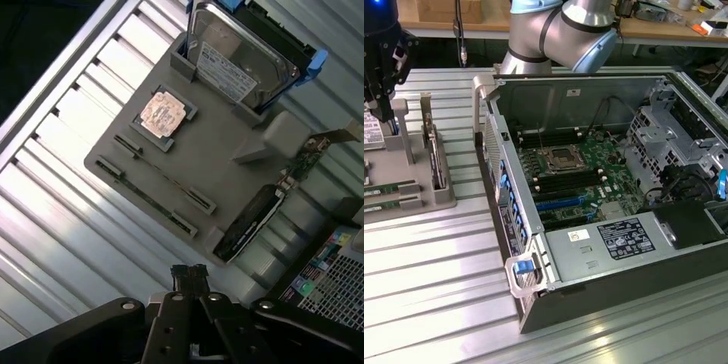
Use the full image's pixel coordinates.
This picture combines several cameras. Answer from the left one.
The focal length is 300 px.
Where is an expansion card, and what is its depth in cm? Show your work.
Location: (254, 224)
Endpoints: (213, 251), (354, 120)
Span in pixels = sqrt((354 - 213)^2 + (251 - 120)^2) = 192 px
Actual span ≈ 18.3 cm
Distance = focal length * actual span / span in pixels = 300 * 18.3 / 192 = 28.6 cm
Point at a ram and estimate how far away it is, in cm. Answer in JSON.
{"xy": [164, 176], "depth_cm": 35.7}
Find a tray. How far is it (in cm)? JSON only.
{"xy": [224, 151], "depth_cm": 36.3}
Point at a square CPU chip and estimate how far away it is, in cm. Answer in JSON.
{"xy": [163, 115], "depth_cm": 34.8}
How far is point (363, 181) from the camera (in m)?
0.375
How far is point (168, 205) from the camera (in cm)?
36.1
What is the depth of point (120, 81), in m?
0.369
